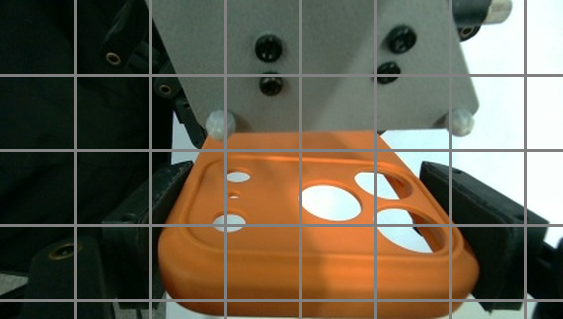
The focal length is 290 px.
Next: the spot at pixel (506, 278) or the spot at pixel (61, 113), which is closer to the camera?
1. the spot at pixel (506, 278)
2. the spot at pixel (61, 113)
1.
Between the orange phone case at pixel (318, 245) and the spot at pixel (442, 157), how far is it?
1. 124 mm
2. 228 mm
2.
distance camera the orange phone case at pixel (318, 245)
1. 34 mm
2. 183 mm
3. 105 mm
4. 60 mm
4.
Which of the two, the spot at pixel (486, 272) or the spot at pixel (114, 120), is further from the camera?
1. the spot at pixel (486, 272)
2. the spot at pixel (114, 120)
2.
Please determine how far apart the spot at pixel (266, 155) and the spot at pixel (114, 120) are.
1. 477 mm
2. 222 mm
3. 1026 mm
2.
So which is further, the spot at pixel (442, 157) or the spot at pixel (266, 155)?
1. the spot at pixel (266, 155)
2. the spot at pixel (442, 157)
2.
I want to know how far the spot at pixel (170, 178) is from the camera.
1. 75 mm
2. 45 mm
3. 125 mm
1.
